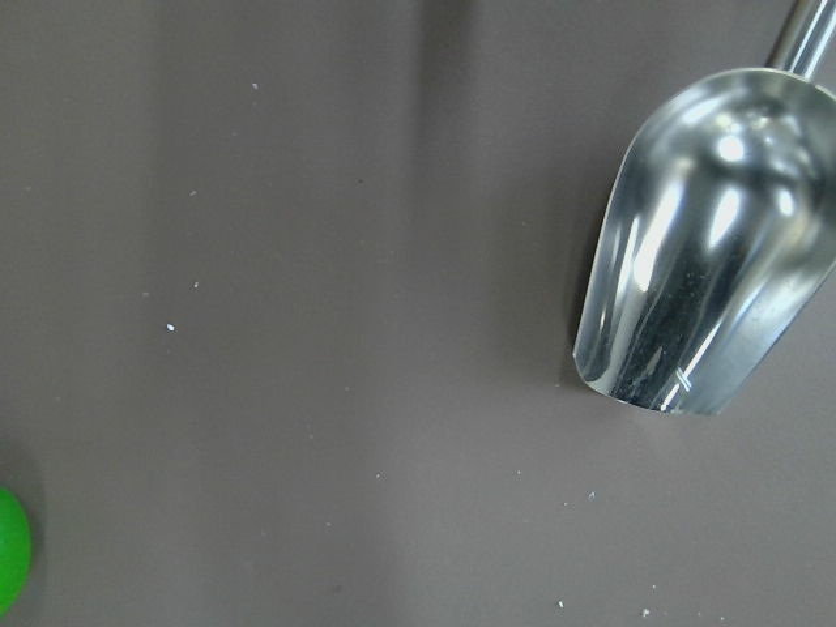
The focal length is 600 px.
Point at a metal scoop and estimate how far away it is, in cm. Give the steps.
Pixel: (706, 250)
Edge pixels: (679, 412), (760, 67)
Size in the image = sqrt((760 - 679)^2 + (412 - 67)^2) = 354 px
Physical size: about 14.2 cm
Depth = focal length * physical size / size in the image = 600 * 14.2 / 354 = 24.1 cm
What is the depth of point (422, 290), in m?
0.280
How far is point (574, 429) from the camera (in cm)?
28.4
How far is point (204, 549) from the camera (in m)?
0.290
